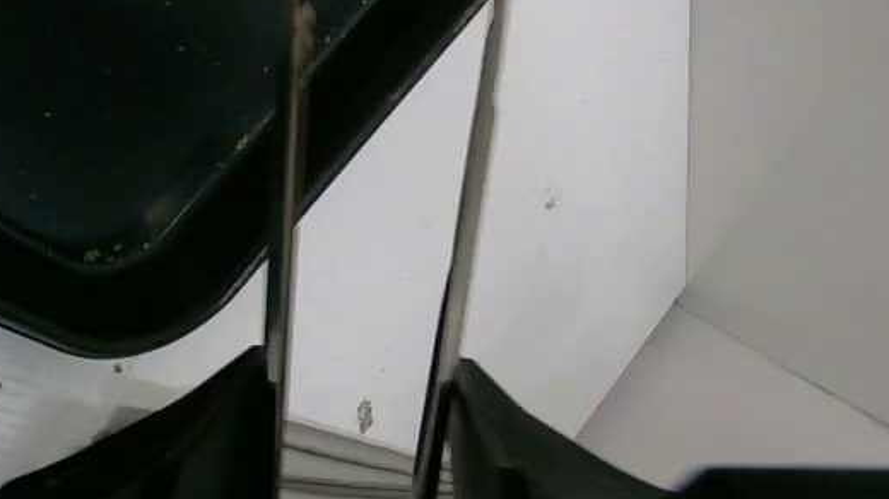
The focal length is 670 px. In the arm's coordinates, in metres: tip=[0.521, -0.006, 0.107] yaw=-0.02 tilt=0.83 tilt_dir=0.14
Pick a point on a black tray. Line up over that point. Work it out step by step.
Black tray: at (45, 98)
Going straight down, the gripper lands at: (145, 204)
Offset right in the image: about -0.016 m
Offset up in the image: about 0.039 m
Image right, in the arm's axes = (cos(yaw), sin(yaw)) = (cos(-0.02), sin(-0.02)) = (1.000, -0.020)
Image up, in the arm's axes = (-sin(yaw), cos(yaw)) = (0.020, 1.000)
Move = offset right * image right + offset up * image up = -0.016 * (1.000, -0.020) + 0.039 * (0.020, 1.000) = (-0.015, 0.039) m
New position = tip + move = (0.521, -0.006) + (-0.015, 0.039) = (0.506, 0.033) m
Distance to move = sqrt((-0.015)^2 + 0.039^2) = 0.042 m
Lined up to begin with (within 0.02 m)? 0.042 >= 0.02, so no
